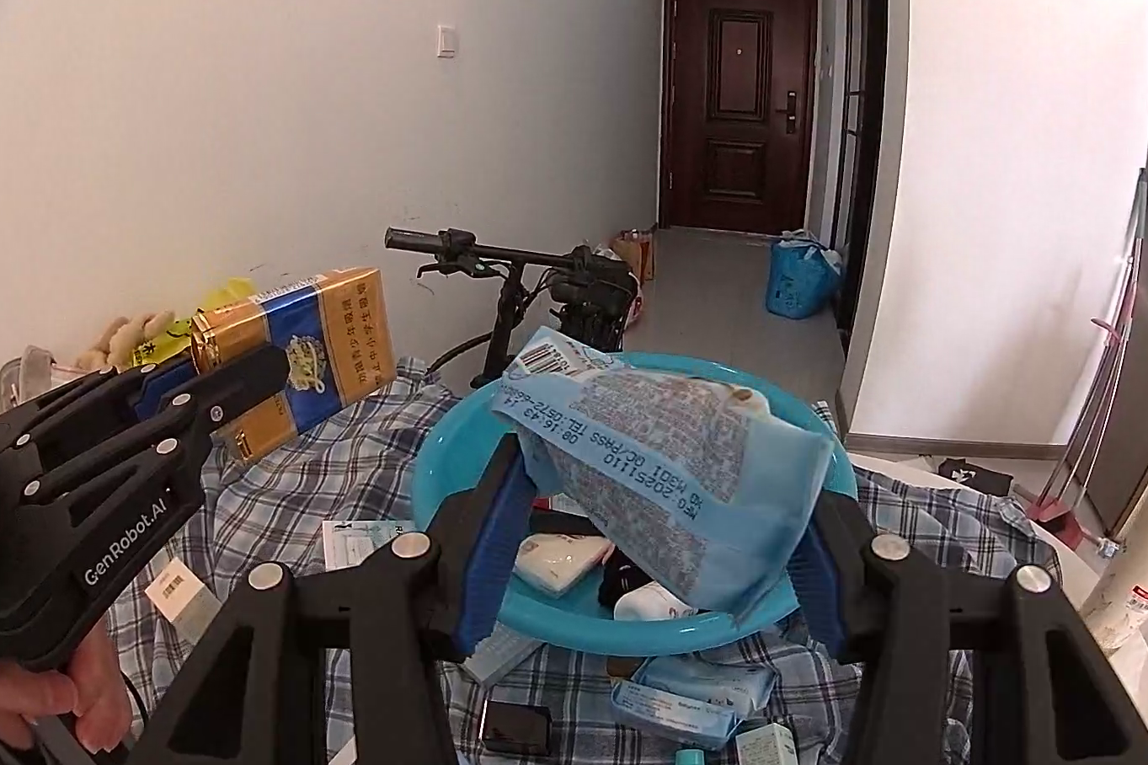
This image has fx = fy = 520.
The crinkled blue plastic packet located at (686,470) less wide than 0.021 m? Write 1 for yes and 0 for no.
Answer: 0
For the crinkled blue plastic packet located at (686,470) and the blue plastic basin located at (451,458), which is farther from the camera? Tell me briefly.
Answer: The blue plastic basin.
